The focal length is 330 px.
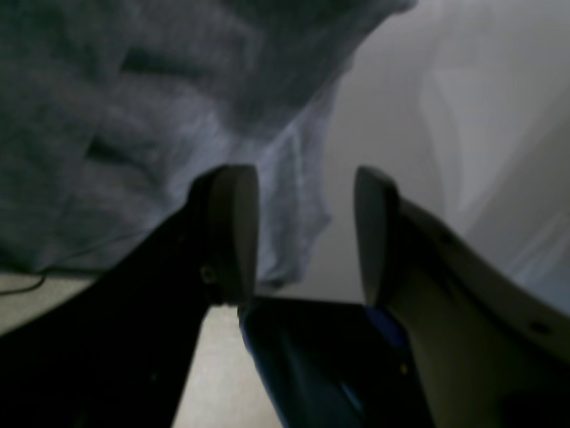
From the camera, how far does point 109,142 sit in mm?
173

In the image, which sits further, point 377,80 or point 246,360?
point 246,360

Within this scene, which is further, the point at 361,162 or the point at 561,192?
the point at 561,192

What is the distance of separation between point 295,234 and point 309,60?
0.111m

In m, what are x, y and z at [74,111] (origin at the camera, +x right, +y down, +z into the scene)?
(-0.103, -0.051, 0.167)

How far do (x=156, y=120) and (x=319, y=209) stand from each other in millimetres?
115

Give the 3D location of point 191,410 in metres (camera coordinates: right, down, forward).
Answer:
(-0.323, 0.684, 1.151)

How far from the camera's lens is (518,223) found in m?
0.308

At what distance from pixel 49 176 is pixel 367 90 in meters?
0.189

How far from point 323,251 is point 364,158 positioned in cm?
7.4

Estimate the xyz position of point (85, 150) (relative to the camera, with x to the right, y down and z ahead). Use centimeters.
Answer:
(-10.2, -3.3, 17.3)

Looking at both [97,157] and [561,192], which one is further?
[561,192]

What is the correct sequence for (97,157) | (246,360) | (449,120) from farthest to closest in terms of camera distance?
(246,360) → (449,120) → (97,157)

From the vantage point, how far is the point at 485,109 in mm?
249

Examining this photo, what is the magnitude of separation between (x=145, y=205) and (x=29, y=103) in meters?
0.070

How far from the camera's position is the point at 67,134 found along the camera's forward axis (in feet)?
0.556

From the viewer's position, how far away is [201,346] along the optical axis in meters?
1.096

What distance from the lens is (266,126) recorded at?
0.634 feet

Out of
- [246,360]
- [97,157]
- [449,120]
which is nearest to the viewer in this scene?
[97,157]

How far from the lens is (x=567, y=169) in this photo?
0.308 meters

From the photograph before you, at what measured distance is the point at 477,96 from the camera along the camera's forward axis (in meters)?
0.242

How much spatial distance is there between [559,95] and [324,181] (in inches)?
9.36

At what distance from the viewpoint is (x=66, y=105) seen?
16.6 cm
